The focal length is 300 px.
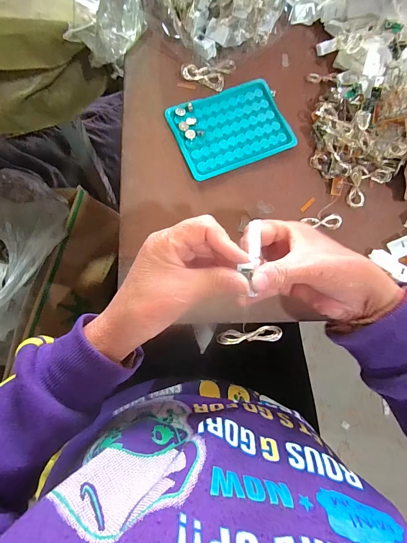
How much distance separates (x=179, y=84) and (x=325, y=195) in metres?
0.217

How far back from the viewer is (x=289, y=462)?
0.231 meters

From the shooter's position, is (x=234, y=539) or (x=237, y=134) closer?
(x=234, y=539)

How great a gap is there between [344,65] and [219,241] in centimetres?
31.8

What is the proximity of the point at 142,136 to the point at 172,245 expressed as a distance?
185 mm

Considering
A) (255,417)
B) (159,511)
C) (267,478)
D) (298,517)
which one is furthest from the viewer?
(255,417)

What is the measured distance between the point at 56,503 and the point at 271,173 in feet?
1.118

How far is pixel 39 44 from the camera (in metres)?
0.315

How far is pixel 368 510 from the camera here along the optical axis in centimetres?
19.6

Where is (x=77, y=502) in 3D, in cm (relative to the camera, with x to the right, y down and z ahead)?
(-7.6, 13.7, 18.0)

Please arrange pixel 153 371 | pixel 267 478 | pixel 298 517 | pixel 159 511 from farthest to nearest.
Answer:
pixel 153 371 > pixel 267 478 > pixel 298 517 > pixel 159 511

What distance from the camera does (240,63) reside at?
1.210 feet

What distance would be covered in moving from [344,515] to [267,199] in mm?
273

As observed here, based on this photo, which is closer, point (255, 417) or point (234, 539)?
point (234, 539)

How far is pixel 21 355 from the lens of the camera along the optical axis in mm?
231

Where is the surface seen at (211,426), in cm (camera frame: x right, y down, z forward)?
(0.6, 11.9, 23.3)

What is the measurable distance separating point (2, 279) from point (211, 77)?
0.364m

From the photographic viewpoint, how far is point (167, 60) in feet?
1.168

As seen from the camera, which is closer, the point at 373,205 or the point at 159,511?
the point at 159,511

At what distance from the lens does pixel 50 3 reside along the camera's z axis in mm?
306

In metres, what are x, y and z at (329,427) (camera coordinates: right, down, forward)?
(0.423, 0.524, 1.033)

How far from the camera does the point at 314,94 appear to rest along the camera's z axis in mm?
370

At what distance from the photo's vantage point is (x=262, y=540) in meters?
0.173
